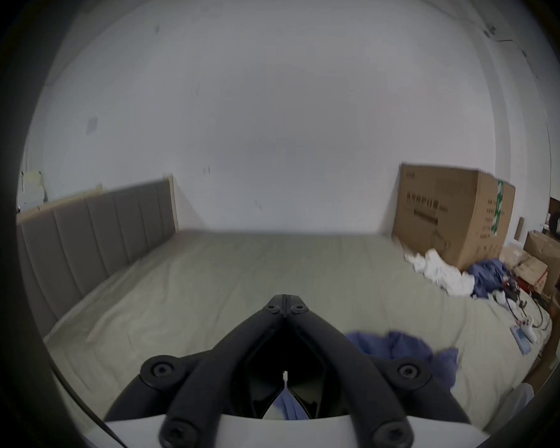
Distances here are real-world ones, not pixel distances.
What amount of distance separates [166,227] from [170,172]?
0.377 m

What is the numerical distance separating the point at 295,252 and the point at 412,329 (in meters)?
0.601

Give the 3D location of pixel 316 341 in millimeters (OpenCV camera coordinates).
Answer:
(15, 49, 64)

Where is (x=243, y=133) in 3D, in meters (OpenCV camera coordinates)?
(-0.222, -0.532, 0.965)

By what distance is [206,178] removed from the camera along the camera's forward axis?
3.460 ft

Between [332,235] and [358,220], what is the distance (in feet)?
0.702

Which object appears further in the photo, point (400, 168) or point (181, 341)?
point (400, 168)

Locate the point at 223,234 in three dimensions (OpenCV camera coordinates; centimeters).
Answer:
(-34.0, 6.7, 105.5)

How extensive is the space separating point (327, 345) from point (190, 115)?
4.238 feet

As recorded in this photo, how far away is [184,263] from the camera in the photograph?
2.334 feet

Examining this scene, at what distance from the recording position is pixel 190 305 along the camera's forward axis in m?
0.474

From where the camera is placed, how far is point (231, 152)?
1.001 m

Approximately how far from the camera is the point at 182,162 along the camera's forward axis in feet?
3.362

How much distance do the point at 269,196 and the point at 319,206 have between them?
312 millimetres

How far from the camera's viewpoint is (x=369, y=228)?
1.110 m

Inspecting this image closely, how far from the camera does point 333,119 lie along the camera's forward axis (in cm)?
91.3

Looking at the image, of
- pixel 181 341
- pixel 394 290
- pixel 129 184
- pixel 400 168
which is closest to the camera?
pixel 181 341

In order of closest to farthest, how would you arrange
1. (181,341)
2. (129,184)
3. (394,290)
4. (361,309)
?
(181,341)
(361,309)
(394,290)
(129,184)

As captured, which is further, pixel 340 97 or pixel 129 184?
pixel 129 184

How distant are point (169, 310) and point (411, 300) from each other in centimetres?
77.9

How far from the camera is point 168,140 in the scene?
980mm

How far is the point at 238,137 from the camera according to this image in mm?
973
